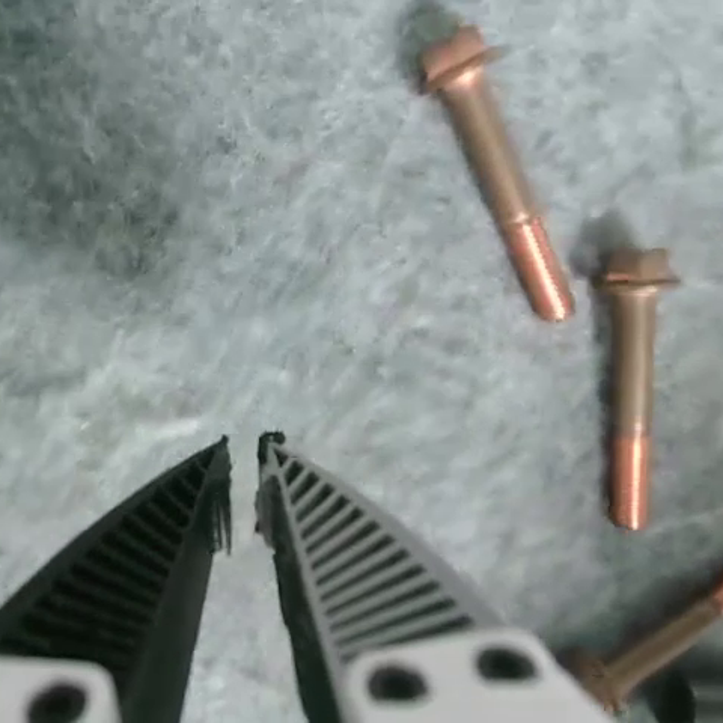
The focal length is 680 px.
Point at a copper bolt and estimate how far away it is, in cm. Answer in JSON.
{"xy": [455, 61], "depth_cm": 15.7}
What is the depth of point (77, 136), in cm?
15.9
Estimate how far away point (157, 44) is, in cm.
16.0
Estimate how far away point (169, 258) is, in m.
0.164
